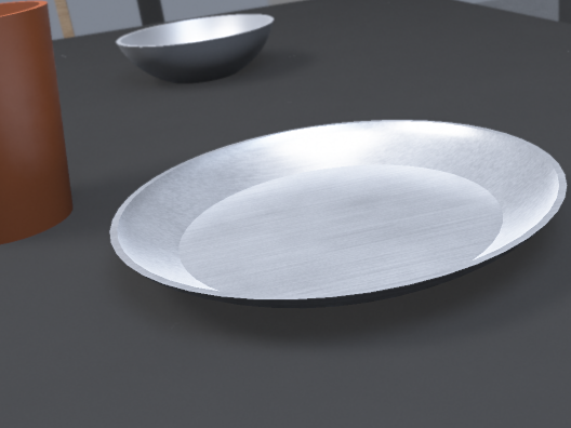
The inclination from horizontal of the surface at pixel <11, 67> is 82 degrees.
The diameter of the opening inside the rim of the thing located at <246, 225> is 6.0 in.
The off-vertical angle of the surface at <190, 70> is 45 degrees.
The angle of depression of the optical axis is 23 degrees.
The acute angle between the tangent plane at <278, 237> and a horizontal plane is 0 degrees.
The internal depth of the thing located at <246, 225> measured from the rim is 0.5 in.
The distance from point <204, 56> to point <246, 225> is 10.1 in.
